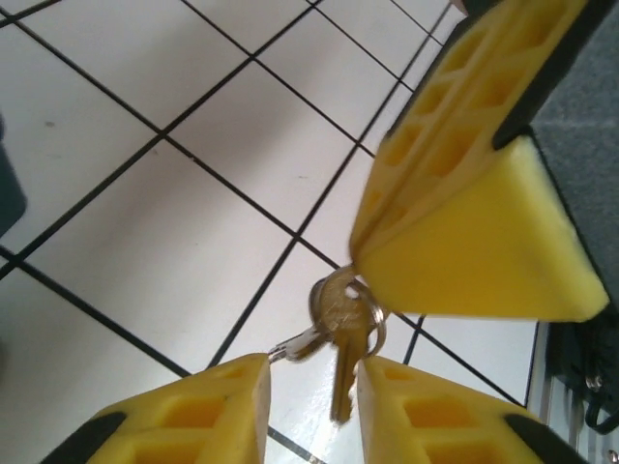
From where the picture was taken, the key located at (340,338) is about 3.8 inches away.
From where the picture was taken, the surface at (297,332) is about 8.4 inches away.
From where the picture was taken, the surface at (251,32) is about 11.3 inches away.
